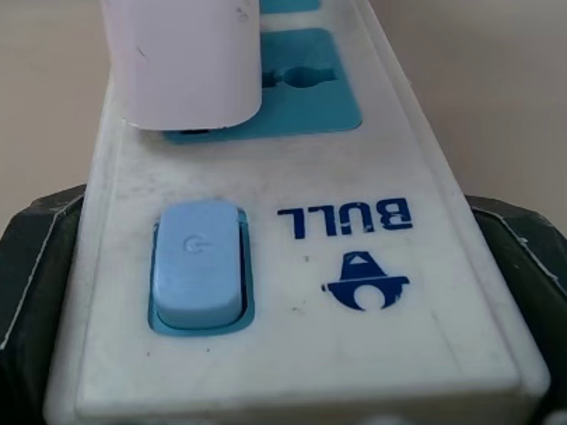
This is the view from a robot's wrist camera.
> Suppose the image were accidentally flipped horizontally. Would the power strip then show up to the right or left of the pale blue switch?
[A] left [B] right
A
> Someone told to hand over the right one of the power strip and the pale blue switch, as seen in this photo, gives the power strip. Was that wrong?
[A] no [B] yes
A
